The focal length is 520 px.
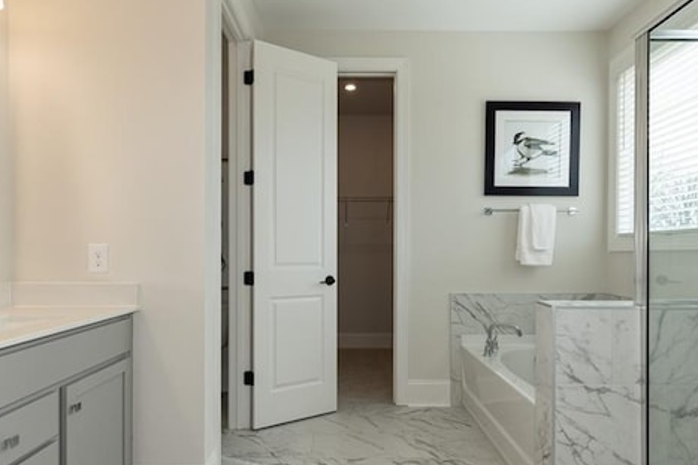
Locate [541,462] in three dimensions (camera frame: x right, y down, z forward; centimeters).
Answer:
(65, 78, 172)

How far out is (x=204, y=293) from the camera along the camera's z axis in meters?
2.10

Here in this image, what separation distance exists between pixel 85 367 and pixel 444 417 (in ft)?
7.22

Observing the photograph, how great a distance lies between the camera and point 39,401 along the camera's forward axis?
1450 millimetres

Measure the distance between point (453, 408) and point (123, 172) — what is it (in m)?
2.46

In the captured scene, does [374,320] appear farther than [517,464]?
Yes

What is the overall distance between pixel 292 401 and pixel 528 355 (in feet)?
4.88

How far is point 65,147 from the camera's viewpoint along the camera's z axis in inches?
83.3

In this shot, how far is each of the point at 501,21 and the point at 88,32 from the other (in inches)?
96.3

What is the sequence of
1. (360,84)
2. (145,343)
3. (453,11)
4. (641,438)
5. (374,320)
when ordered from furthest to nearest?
(374,320), (360,84), (453,11), (145,343), (641,438)

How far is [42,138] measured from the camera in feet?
6.94

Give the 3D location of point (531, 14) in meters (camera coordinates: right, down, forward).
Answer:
(1.13, -1.34, 3.30)

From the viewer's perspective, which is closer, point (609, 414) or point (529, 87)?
point (609, 414)

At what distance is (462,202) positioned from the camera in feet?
11.5

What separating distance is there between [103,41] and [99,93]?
0.21m

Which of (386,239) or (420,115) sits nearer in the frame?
(420,115)

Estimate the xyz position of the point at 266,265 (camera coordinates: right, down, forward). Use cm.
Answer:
(-48, 20, 305)

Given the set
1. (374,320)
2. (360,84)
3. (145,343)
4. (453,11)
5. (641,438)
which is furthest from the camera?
(374,320)

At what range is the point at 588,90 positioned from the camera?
139 inches

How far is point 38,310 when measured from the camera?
2.00m

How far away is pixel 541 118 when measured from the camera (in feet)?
11.5

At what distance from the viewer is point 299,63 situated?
3251 millimetres

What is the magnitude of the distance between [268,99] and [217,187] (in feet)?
3.32
